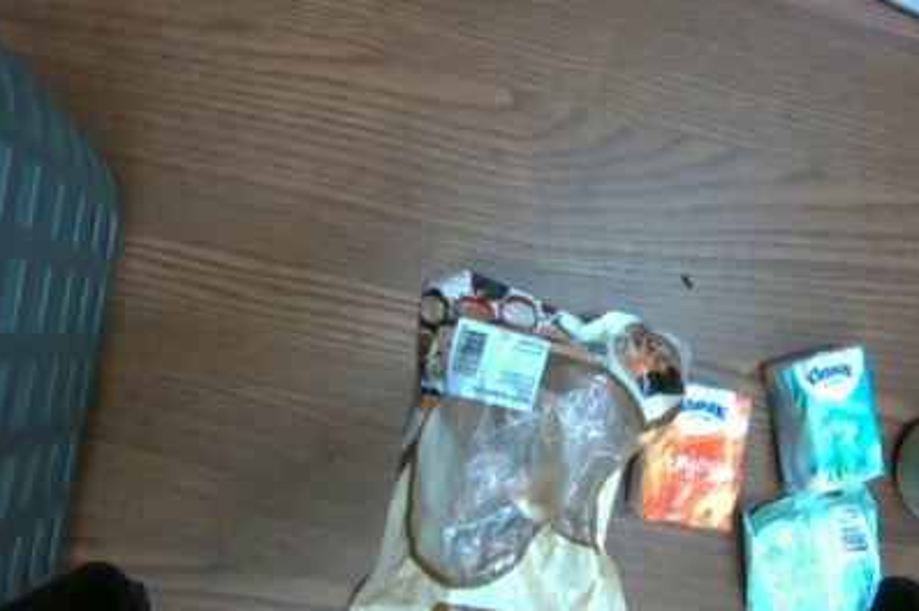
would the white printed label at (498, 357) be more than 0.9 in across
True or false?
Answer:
True
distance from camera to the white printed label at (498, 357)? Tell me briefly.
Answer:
The camera is separated from the white printed label at (498, 357) by 0.379 m.
